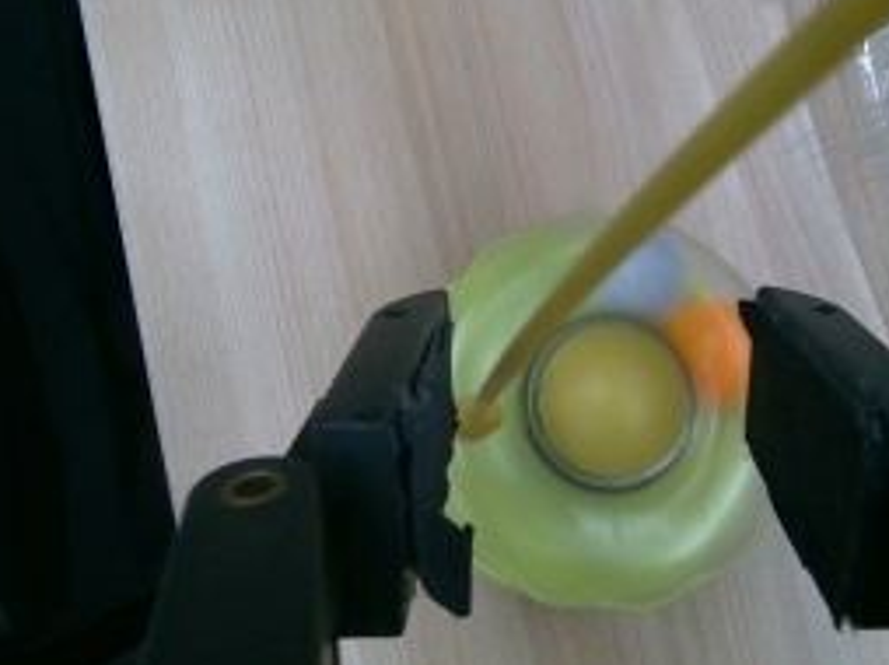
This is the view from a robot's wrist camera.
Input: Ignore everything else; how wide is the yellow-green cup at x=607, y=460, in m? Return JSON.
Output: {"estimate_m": 0.033}
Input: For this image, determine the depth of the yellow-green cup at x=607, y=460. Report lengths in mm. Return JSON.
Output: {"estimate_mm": 154}
